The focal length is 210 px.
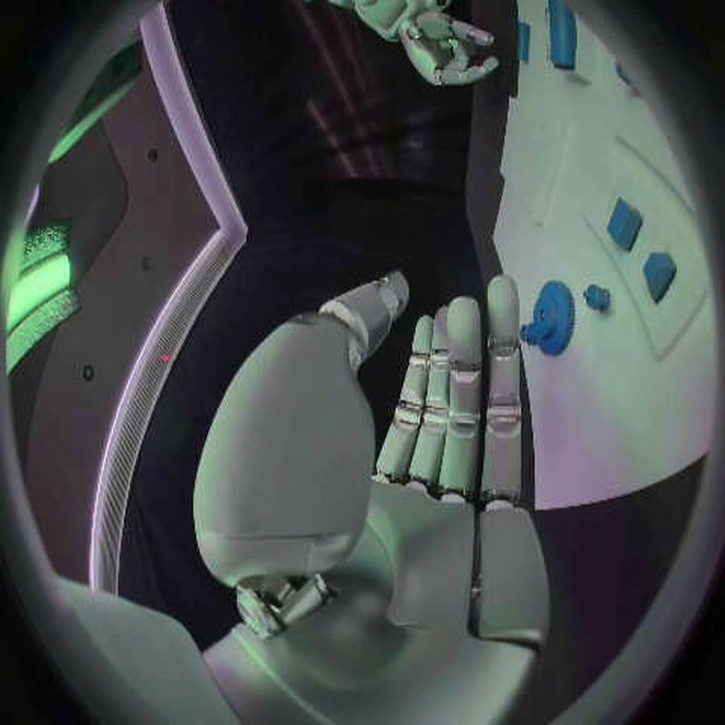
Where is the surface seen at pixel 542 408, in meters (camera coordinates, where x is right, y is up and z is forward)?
(0.193, -0.040, 0.166)

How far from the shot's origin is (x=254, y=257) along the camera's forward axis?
130.3 centimetres

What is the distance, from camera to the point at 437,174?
1.00 meters

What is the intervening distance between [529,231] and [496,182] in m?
0.15

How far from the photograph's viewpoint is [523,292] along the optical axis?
228mm

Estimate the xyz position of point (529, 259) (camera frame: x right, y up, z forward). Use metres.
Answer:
(0.218, 0.109, 0.202)

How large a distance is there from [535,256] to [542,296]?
6.6cm

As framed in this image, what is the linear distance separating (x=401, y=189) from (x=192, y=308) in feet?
5.13

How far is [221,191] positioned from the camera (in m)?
1.11

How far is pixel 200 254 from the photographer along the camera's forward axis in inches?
43.28

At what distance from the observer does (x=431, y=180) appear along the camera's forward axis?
1038 millimetres

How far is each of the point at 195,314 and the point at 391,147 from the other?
1.56m

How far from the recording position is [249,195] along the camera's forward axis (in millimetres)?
1300

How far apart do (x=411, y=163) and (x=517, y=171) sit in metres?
1.12

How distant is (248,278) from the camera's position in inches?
47.50

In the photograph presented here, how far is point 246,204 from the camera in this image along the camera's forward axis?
53.57 inches

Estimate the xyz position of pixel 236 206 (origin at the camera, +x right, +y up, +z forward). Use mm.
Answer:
(-1035, 1012, 1263)
